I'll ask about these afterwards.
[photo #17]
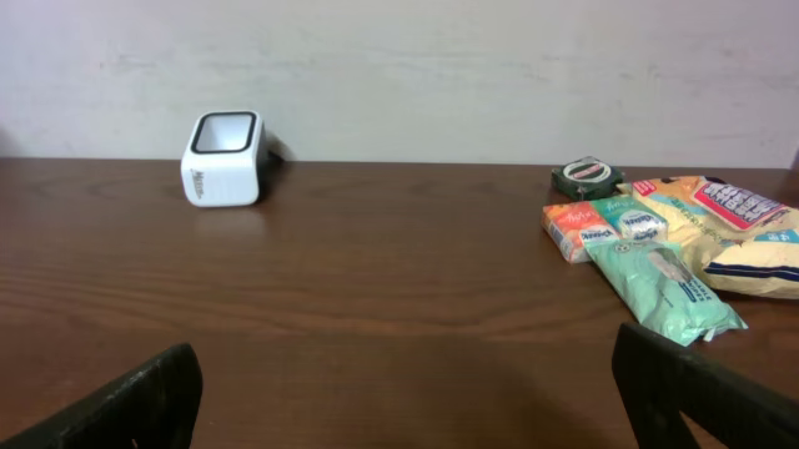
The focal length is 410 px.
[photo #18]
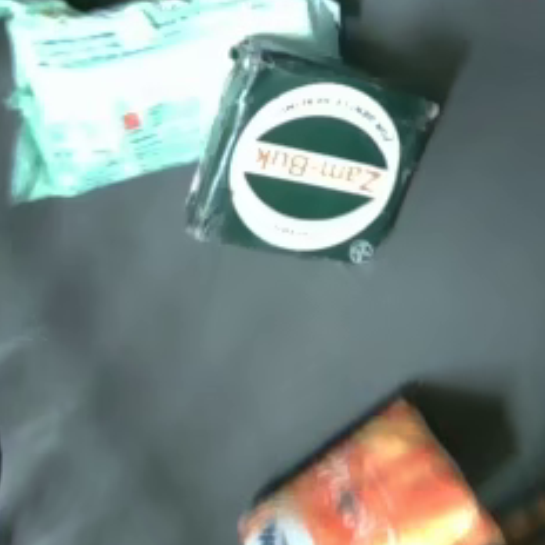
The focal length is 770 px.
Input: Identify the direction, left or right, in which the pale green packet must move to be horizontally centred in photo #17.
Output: left
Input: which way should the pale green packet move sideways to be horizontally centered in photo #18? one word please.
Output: right
